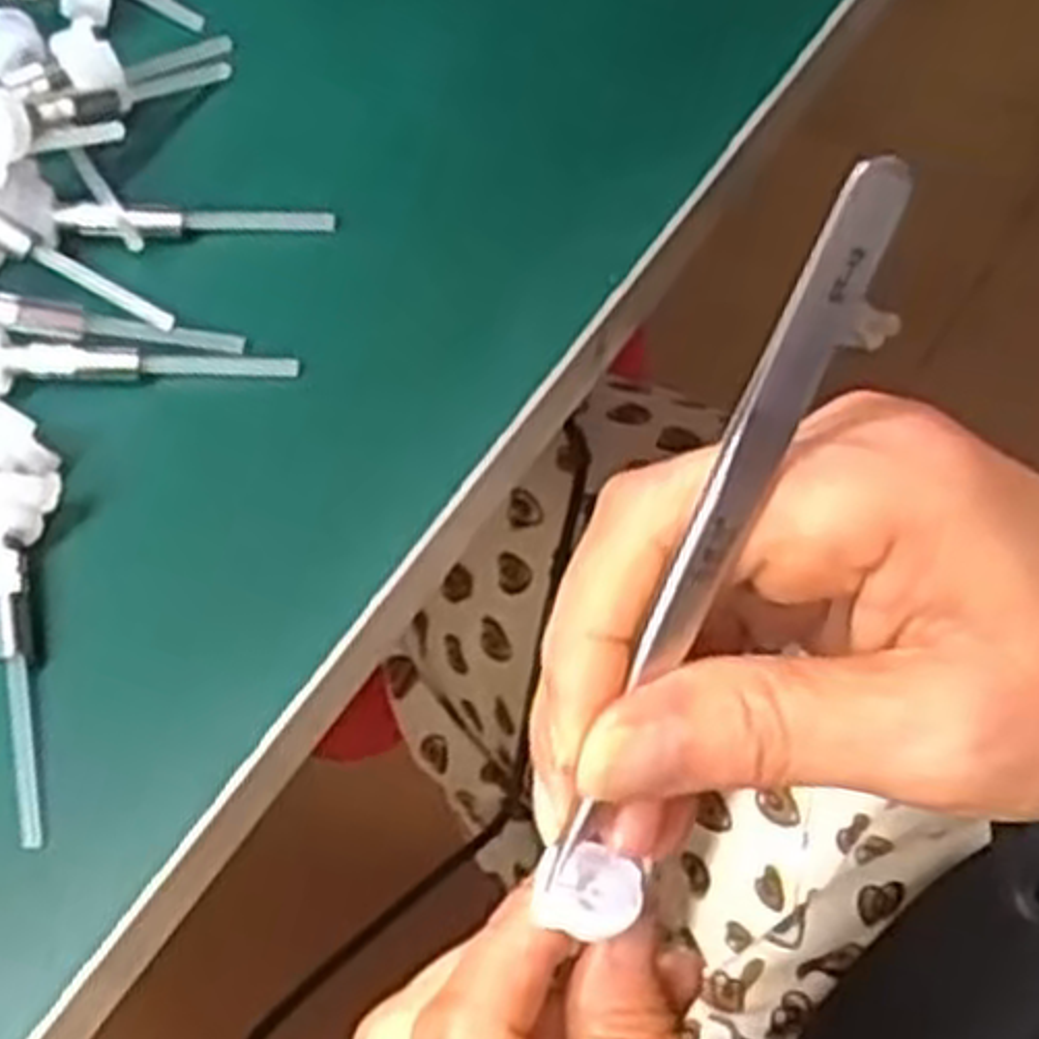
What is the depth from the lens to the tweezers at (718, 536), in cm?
23.9
